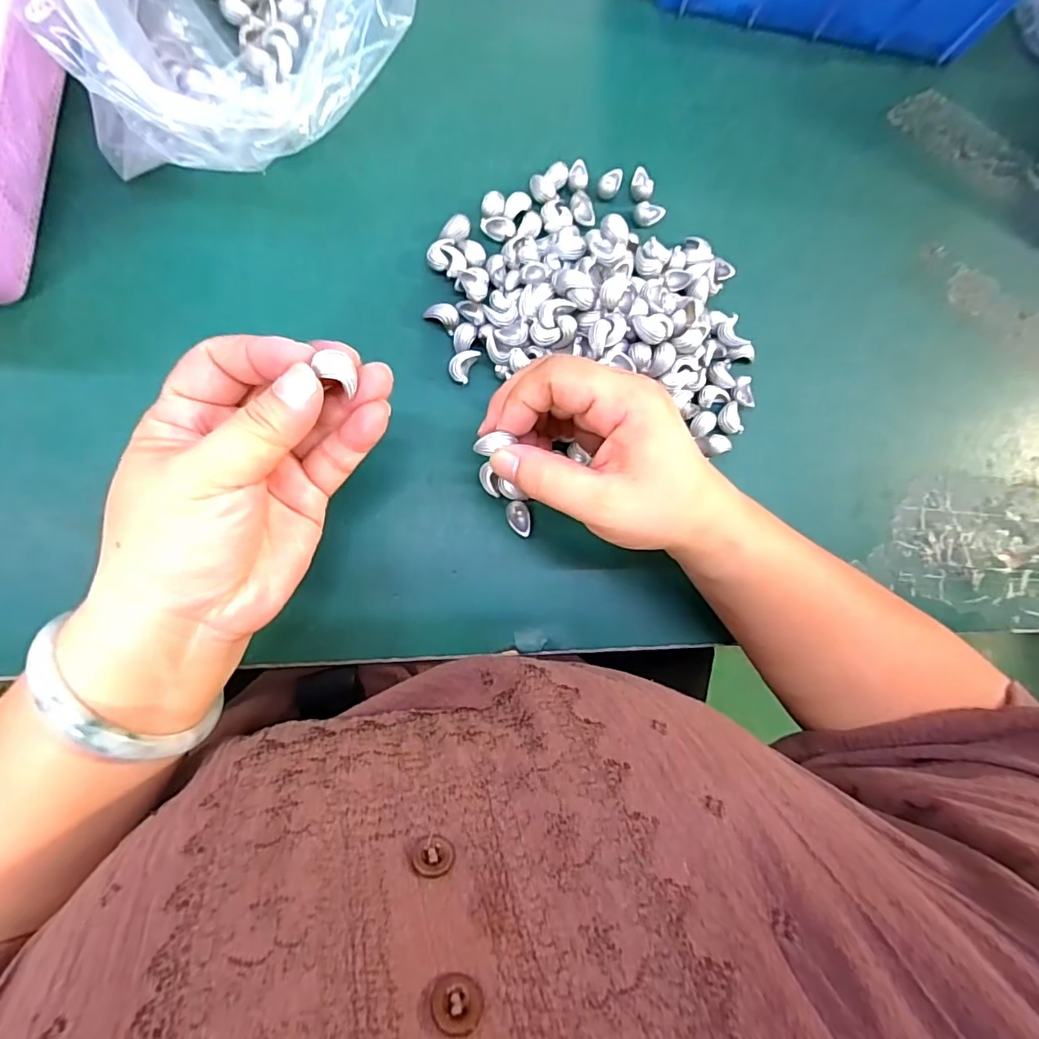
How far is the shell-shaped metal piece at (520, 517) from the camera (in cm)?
30.0
